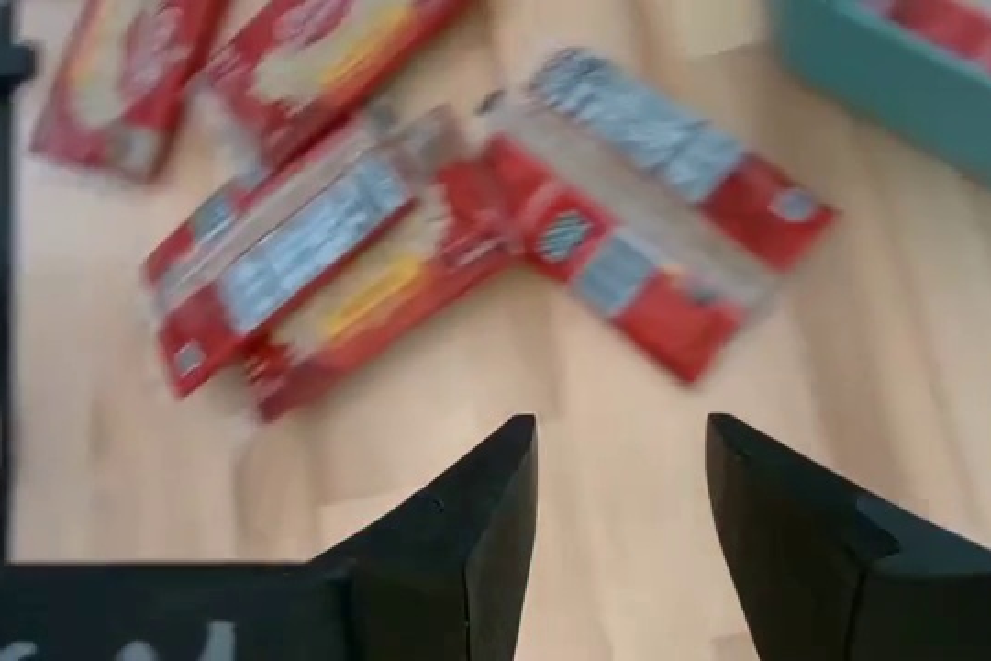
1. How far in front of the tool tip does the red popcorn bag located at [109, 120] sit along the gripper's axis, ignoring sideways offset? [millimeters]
285 millimeters
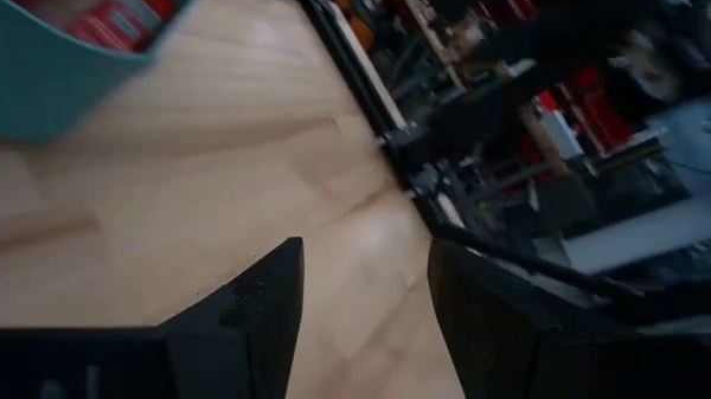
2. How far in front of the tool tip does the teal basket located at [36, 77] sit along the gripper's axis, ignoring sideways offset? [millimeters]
98 millimeters
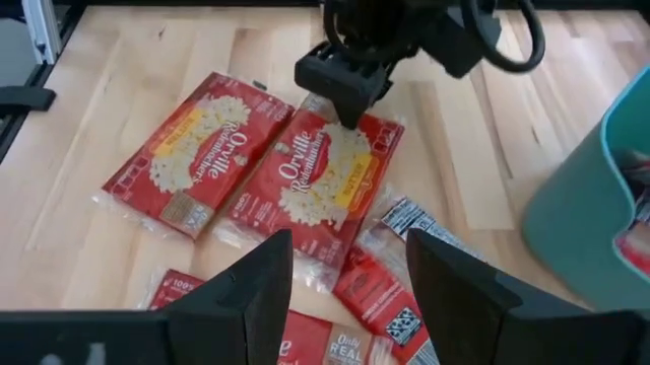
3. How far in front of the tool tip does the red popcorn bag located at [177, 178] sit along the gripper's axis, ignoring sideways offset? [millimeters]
173 millimeters
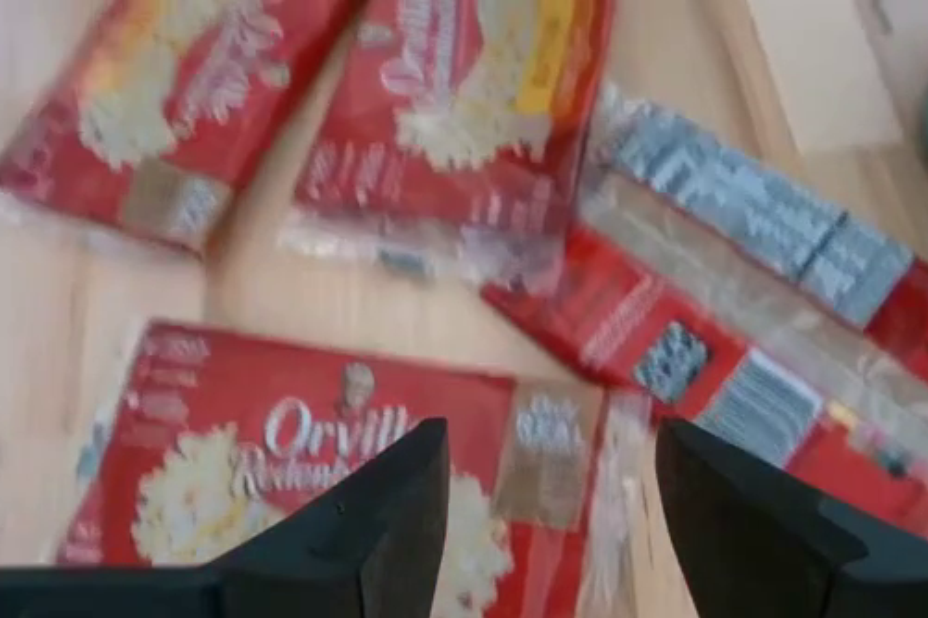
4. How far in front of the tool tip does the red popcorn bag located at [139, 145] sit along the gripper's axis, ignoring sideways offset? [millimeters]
147 millimeters
